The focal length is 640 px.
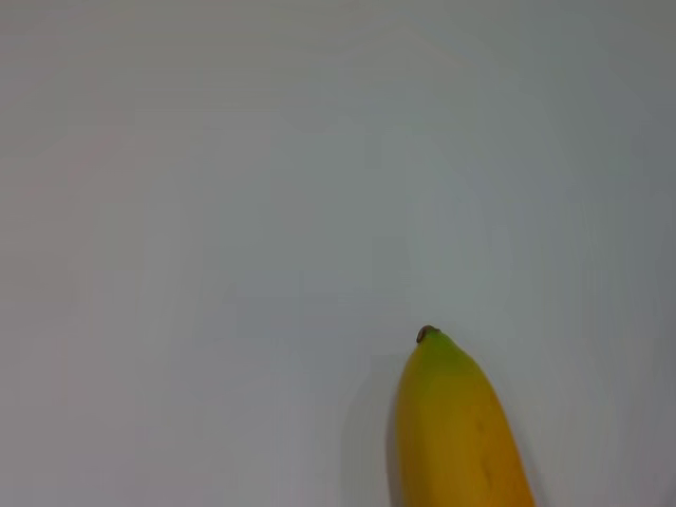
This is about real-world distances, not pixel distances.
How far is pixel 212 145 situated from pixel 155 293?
0.085 meters

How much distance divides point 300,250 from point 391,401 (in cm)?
7.5

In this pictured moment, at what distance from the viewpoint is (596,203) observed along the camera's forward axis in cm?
29.9

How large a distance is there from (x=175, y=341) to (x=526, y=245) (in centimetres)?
15.2

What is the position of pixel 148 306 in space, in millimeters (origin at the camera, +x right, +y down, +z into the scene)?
(-70, 19, 247)

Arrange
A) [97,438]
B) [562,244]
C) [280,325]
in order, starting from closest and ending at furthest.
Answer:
[97,438] < [280,325] < [562,244]

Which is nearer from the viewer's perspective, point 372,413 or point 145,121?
point 372,413

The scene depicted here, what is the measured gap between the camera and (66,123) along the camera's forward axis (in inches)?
11.96

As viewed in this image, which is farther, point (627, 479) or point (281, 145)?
point (281, 145)

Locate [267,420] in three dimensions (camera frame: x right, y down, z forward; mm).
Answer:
(-22, 57, 223)

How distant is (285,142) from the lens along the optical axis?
0.308m

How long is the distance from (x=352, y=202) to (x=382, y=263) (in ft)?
0.117

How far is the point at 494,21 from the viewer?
38.2cm

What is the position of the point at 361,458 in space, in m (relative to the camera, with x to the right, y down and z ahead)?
(0.010, 0.068, 0.217)

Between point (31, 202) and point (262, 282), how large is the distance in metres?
0.106

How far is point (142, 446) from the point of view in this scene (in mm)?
214

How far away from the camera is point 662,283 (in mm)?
273

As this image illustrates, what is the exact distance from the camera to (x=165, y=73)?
0.332 m

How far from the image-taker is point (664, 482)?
22.2 centimetres

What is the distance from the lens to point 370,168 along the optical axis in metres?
0.301

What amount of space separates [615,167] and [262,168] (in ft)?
0.558

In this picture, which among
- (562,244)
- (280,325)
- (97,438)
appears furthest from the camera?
(562,244)

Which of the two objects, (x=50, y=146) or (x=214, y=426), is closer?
(x=214, y=426)
